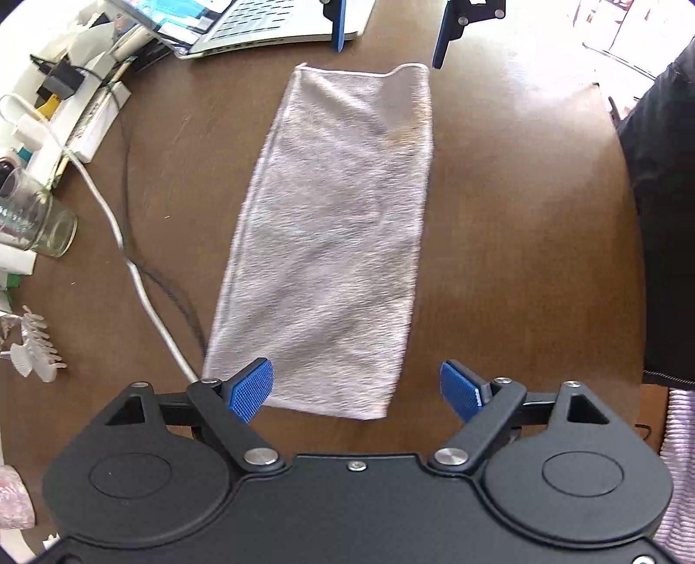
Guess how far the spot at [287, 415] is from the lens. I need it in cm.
19.4 centimetres

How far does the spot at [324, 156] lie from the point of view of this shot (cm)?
24.1 centimetres

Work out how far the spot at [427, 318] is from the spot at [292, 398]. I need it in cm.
10.1 centimetres

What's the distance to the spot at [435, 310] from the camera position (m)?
0.200 metres

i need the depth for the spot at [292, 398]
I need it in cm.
19.5 centimetres

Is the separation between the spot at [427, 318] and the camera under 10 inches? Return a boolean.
True

